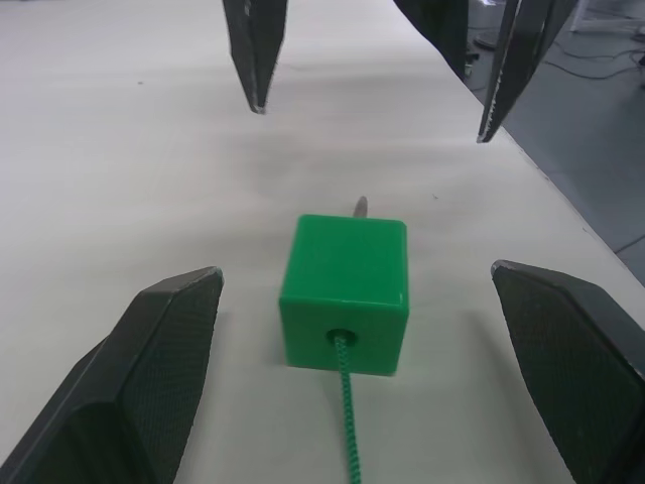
Between the point at [329, 306] and the point at [266, 55], the one that comes first in depth is the point at [329, 306].
From the viewpoint of this photo, the point at [521, 49] is 96 mm away.
The image puts the dark green block at pixel [347, 287] at a depth of 87 mm.
Along the camera's viewing axis, the point at [318, 381] is 100 mm out.
Seen from the camera, the point at [233, 324] lies at a depth of 111 mm.
Comparing the point at [294, 248] and the point at [607, 348], the smaller distance from the camera belongs to the point at [607, 348].
